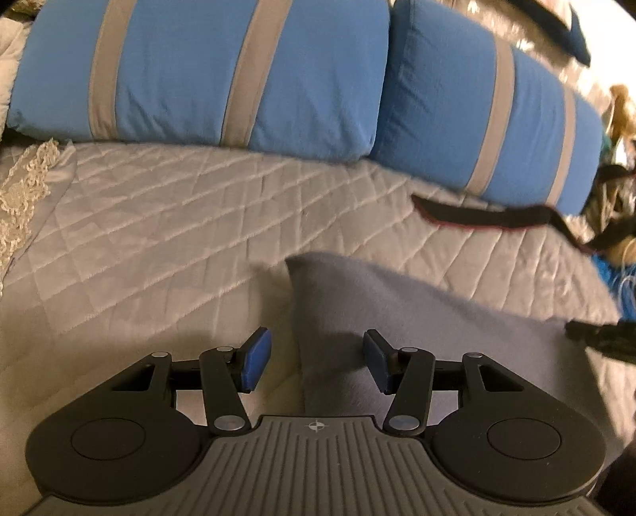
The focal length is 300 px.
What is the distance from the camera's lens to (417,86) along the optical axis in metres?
0.361

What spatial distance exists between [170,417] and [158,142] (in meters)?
0.414

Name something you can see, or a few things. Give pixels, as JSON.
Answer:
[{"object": "grey cloth", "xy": [417, 317]}]

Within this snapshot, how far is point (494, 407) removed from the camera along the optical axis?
6.2cm

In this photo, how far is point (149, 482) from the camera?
0.040 metres

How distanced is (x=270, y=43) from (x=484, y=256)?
0.413 m

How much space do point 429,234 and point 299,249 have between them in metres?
0.184

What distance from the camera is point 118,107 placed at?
28.8 cm

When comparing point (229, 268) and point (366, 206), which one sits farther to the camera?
point (366, 206)

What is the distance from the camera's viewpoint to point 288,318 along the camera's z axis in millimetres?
229

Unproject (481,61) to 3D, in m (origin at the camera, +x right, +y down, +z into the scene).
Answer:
(0.271, -0.335, 0.336)

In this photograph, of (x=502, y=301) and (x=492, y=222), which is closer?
(x=502, y=301)

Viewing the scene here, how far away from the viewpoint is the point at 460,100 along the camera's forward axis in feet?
1.206

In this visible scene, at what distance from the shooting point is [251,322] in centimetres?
22.1

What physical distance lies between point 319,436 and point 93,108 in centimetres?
44.9

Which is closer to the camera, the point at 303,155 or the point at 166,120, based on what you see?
the point at 166,120

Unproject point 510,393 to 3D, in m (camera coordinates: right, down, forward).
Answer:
(0.057, 0.036, 0.066)

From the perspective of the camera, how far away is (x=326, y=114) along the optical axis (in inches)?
14.31
